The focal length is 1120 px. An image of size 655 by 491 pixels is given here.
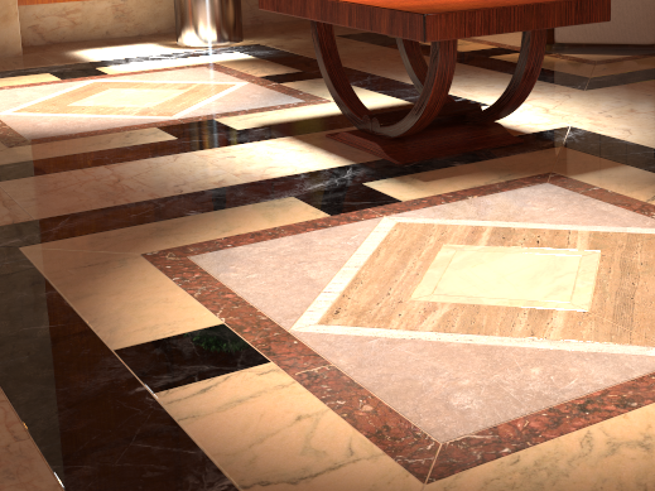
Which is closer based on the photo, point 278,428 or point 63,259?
point 278,428

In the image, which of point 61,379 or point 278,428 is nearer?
point 278,428

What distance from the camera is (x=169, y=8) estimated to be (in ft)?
23.2

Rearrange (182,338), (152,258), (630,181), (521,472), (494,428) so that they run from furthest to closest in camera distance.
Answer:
(630,181), (152,258), (182,338), (494,428), (521,472)

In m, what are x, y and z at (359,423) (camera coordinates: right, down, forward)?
(0.06, 0.31, 1.99)

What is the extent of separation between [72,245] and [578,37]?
3503 millimetres

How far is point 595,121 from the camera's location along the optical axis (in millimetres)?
4165

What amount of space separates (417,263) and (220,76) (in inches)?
115

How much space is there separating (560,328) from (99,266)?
3.86 ft

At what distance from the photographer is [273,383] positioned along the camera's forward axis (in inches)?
85.3

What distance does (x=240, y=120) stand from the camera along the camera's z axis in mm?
4447

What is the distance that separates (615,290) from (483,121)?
4.89 ft

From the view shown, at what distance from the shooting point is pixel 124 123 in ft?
14.7

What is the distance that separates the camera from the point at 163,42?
6.68m

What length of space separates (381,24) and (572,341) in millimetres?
1477

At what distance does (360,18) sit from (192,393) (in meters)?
1.74

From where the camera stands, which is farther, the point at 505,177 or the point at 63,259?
the point at 505,177

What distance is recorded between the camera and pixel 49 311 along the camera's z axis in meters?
2.58

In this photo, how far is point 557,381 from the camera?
6.89 feet

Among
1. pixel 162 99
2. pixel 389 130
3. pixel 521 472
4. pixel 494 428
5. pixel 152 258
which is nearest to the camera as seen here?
pixel 521 472

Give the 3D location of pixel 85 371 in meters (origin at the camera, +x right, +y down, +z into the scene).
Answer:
(-0.47, 0.24, 2.26)

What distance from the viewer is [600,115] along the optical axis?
427cm

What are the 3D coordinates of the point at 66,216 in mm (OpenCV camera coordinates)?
(-746, -88, 3282)
